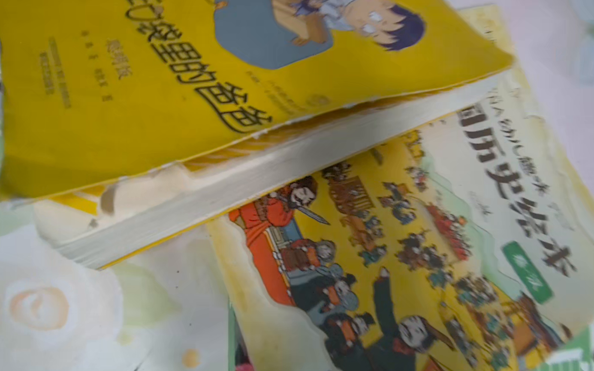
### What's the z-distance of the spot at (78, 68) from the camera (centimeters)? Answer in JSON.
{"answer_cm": 11.5}

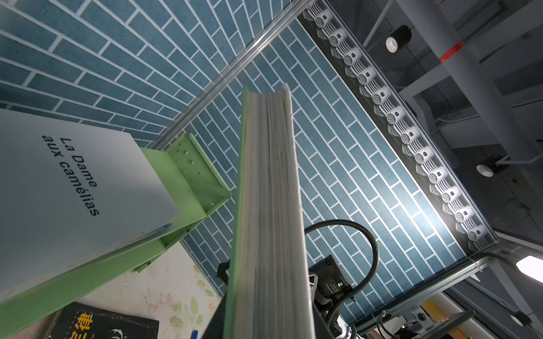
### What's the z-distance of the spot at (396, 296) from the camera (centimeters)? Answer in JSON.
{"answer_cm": 72.5}

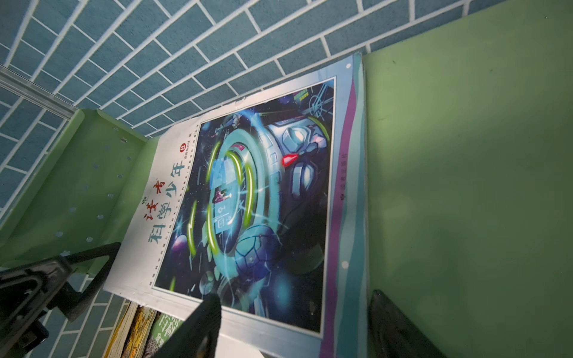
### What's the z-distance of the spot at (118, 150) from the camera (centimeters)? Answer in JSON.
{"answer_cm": 30.8}

